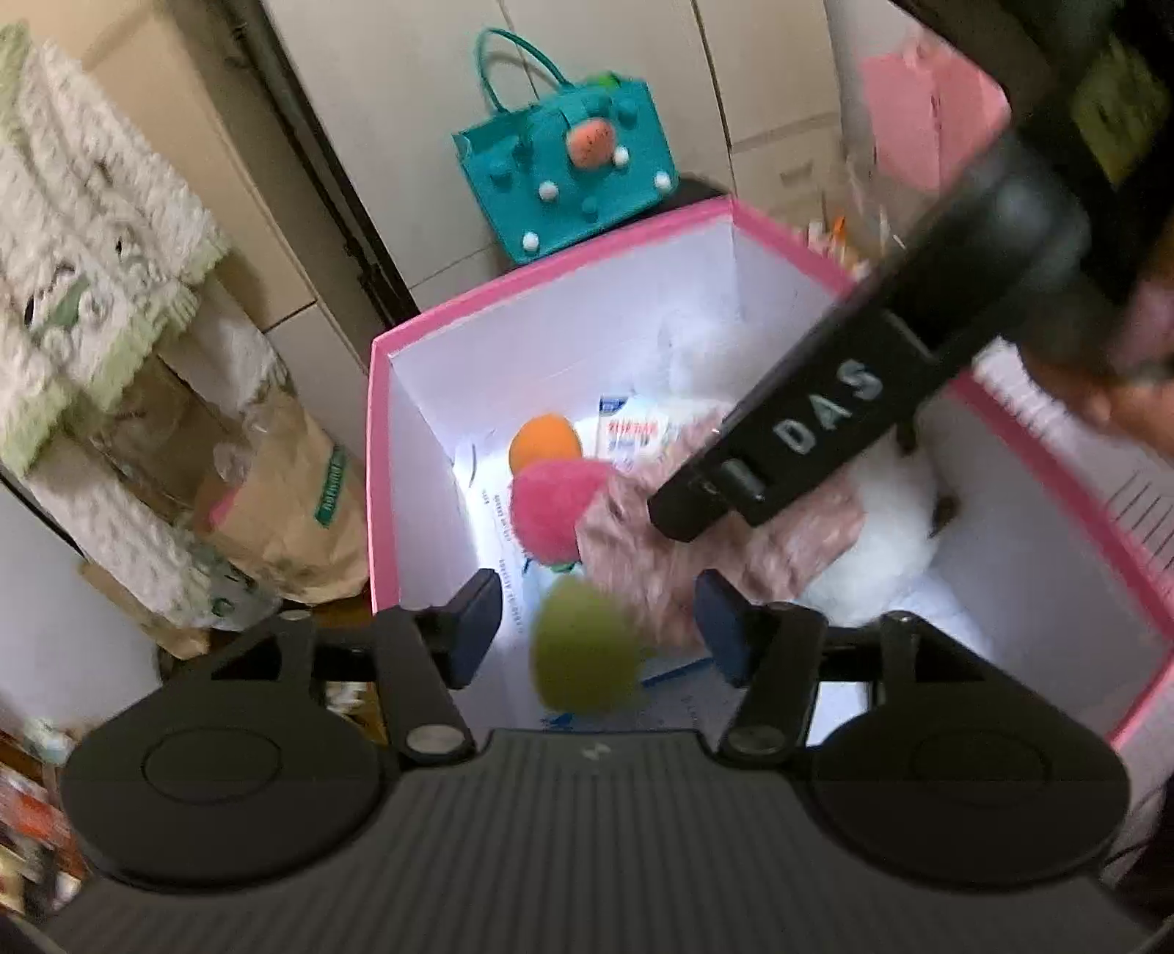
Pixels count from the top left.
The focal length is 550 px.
To tow the pink bag near <935, 107> toward the nearer side edge of the picture, do you pull it right? Answer in JSON.
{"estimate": "yes"}
If you ran a tape measure from the lens to each object, which of the green egg-shaped sponge or the orange ball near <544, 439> would give the smaller reading? Answer in JSON.
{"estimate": "the green egg-shaped sponge"}
If this photo were converted to a disparity image with closer points shown lighter, which would be lighter, the green egg-shaped sponge or the orange ball? Answer in JSON.
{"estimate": "the green egg-shaped sponge"}
If a scanner read this picture from top to bottom, which of the green egg-shaped sponge or the orange ball would get scanned first? Answer in JSON.
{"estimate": "the orange ball"}
